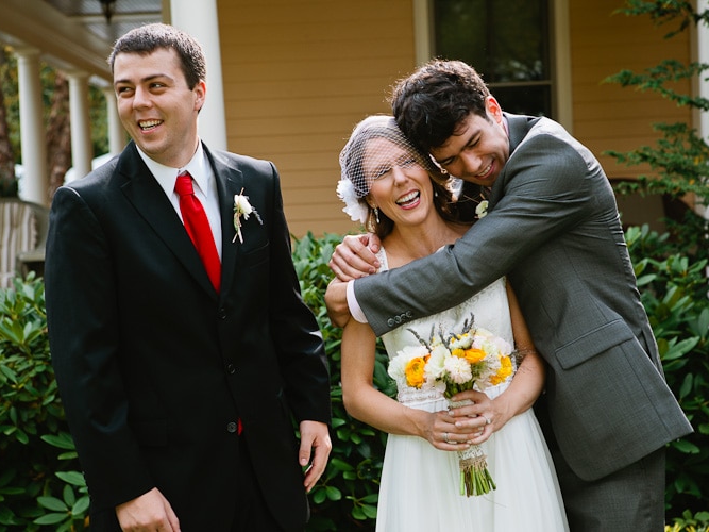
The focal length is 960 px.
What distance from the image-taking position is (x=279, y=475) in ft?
9.67

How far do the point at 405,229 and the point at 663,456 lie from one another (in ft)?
3.63

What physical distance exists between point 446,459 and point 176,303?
1031 mm

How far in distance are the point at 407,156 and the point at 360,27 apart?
6.66 m

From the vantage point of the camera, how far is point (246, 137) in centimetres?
945

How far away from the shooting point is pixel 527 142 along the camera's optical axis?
9.70 feet

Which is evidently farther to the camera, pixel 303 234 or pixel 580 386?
pixel 303 234

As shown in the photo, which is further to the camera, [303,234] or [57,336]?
[303,234]

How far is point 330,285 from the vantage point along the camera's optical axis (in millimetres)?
3140

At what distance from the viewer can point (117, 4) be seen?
48.8 feet

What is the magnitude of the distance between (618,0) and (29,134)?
10.4 meters

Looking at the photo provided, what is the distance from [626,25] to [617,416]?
280 inches

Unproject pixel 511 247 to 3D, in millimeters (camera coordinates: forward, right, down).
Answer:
(2880, 473, -56)

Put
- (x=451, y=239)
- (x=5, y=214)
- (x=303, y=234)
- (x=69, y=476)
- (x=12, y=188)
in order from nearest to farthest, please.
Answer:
(x=451, y=239) → (x=69, y=476) → (x=303, y=234) → (x=5, y=214) → (x=12, y=188)

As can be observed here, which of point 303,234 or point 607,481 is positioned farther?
point 303,234

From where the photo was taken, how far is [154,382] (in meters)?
2.75

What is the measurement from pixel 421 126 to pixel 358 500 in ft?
7.42

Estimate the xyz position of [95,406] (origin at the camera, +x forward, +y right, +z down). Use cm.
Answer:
(259, -70, 38)

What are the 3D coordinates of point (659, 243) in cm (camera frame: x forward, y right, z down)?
(557, 178, -13)

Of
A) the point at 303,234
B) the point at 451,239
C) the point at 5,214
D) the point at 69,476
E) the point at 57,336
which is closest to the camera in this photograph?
the point at 57,336

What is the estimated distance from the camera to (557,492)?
3.10m

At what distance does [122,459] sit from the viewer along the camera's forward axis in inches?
102

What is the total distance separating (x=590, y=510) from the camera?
3.07 metres
